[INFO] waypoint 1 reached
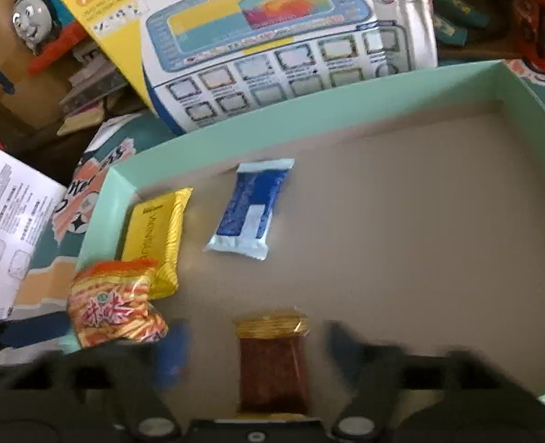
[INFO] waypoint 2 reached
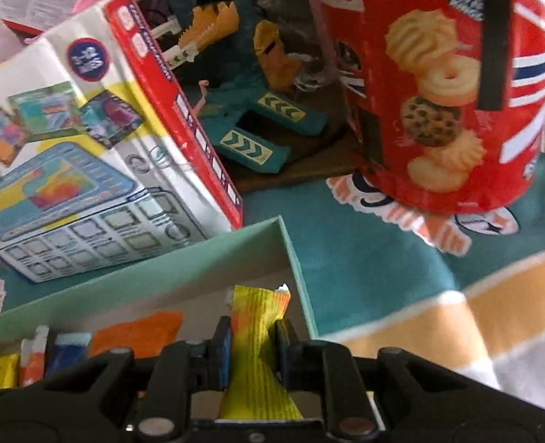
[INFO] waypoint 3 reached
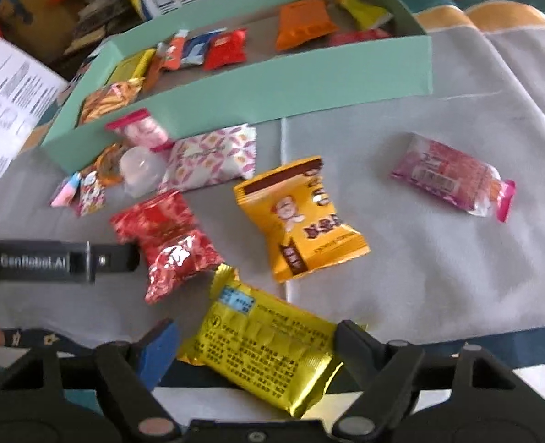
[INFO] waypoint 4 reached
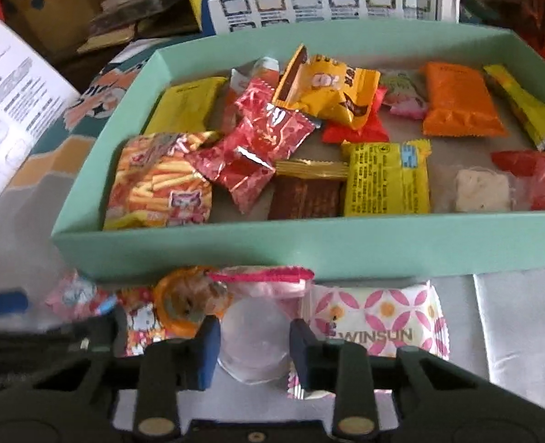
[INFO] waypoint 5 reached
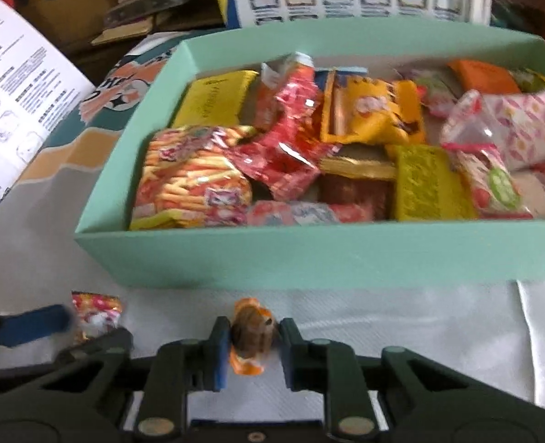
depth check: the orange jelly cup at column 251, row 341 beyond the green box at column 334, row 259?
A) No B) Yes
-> A
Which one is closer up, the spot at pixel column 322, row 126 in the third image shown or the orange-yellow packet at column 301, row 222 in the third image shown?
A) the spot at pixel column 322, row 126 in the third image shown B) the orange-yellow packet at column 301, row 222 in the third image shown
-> B
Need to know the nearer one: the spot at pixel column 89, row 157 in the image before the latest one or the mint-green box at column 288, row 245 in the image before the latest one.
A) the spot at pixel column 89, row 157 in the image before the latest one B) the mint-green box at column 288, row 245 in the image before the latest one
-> B
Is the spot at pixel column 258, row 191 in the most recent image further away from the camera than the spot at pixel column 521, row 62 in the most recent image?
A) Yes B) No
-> B
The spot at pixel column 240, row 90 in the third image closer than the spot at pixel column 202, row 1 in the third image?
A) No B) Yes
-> B
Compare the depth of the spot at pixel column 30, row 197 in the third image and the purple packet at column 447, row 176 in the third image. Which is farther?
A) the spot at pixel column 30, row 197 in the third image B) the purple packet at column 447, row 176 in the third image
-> A
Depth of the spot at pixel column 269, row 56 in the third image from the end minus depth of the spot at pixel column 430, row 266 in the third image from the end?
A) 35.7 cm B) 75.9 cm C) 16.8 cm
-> C
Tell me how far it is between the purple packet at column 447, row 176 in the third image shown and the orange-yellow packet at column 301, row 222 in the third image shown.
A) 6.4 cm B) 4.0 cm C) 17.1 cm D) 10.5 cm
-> D
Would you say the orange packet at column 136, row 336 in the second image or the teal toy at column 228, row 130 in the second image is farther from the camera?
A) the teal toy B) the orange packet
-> A
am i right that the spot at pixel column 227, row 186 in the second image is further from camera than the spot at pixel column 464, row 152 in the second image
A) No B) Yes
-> B
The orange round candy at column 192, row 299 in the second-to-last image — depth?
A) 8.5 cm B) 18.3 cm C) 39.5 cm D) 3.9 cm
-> B
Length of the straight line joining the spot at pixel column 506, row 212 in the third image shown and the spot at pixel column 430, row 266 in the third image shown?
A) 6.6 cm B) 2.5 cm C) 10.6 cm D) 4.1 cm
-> A
